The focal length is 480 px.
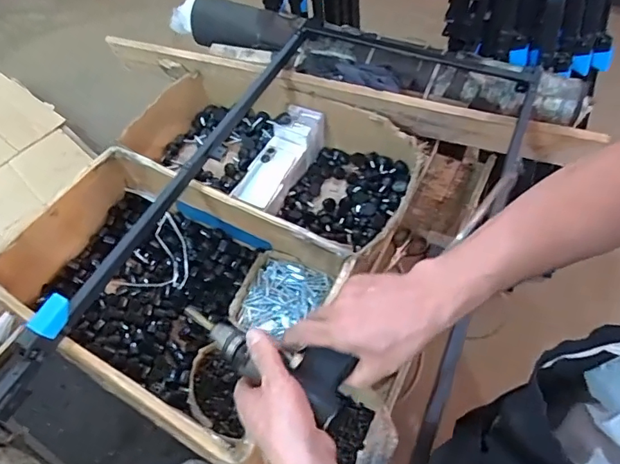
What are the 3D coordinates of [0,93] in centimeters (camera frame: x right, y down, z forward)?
(-146.6, -65.3, 205.3)

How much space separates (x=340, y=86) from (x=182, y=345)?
597mm

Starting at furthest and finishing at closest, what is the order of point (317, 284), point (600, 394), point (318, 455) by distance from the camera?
point (317, 284) → point (318, 455) → point (600, 394)

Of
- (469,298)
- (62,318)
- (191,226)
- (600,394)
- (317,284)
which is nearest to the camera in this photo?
(600,394)

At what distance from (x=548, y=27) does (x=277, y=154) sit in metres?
0.602

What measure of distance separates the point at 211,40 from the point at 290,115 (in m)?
0.362

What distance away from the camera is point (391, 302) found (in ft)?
1.636

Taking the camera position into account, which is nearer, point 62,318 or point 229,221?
point 62,318

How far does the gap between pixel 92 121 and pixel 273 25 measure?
1280mm

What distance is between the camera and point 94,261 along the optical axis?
88.4 cm

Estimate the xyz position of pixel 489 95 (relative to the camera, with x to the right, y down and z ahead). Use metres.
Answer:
(0.352, -0.273, 0.985)

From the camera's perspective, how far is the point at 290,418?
44.4 cm

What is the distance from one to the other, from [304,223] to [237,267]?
16.6cm

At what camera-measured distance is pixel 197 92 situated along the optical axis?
1.117 meters

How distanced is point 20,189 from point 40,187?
0.079m

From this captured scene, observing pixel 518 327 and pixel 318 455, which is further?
pixel 518 327

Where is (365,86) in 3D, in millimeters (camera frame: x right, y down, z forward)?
(111, -298, 975)

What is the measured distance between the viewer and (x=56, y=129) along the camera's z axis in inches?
75.65

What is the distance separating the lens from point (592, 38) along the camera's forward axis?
103.2cm

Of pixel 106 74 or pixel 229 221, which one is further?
pixel 106 74

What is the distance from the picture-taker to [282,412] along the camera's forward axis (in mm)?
445

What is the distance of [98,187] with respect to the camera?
2.887 feet

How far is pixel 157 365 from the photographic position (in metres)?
0.804
